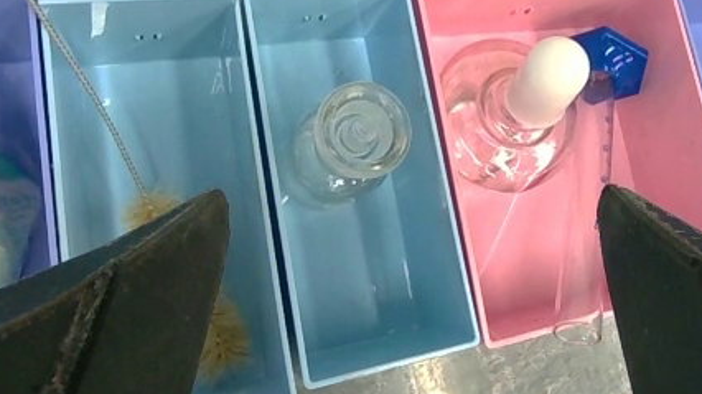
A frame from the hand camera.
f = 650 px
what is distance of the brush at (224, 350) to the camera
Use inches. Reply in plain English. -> The camera sees the brush at (224, 350) at a depth of 11.1 inches.
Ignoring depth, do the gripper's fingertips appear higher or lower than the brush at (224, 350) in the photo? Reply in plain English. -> In the photo, the gripper's fingertips appear higher than the brush at (224, 350).
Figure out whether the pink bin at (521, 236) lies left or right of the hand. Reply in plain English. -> Compared with the jaws, the pink bin is off to the right.
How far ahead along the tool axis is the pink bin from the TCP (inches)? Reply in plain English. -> Along the tool axis, the pink bin sits beyond the tool tip by 3.9 inches.
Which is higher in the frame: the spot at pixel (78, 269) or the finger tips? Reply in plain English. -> The finger tips are higher in the frame.
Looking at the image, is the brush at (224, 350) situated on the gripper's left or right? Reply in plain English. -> To center on the brush at (224, 350), the arm must translate left.
